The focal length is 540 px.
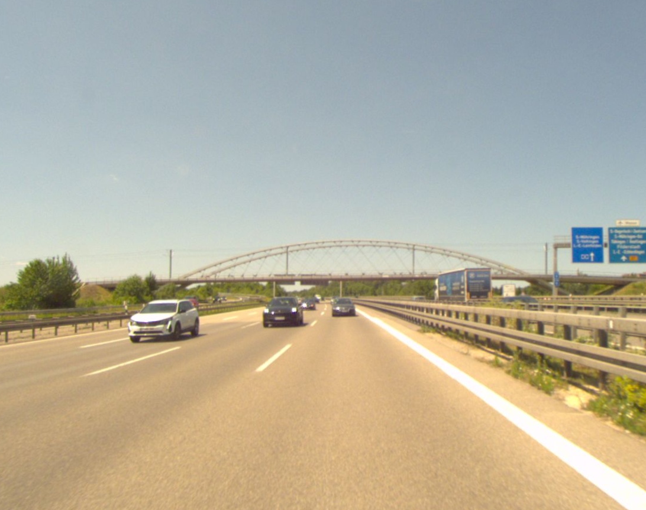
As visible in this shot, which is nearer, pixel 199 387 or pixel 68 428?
pixel 68 428

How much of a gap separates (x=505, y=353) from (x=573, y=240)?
2415 inches

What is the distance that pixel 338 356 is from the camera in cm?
1438

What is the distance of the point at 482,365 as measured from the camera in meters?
12.1

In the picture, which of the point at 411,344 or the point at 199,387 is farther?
the point at 411,344

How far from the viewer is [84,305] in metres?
73.9

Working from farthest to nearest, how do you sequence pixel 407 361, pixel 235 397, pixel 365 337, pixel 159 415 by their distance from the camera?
pixel 365 337, pixel 407 361, pixel 235 397, pixel 159 415

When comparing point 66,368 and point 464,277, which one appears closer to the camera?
point 66,368

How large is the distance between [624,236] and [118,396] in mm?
71737

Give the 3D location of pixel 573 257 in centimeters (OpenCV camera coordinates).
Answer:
(3186, 40, 6701)

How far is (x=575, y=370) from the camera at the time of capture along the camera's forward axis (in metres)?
7.71

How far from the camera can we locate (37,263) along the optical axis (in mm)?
62534

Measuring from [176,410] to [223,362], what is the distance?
5.81m

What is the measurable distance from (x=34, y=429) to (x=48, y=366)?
27.5 ft

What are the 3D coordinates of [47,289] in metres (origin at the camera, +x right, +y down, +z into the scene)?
(-31.00, 4.09, 62.26)

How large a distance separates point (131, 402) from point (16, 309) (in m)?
59.6

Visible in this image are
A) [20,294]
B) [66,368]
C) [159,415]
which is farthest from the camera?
[20,294]

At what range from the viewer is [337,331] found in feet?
79.0

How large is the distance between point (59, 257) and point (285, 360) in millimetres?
61980

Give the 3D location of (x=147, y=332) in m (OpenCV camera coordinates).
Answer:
(-6.59, 2.98, 20.51)

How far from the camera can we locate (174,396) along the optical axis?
30.9 feet

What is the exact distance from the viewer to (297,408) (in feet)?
26.0

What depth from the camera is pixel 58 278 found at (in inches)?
2513
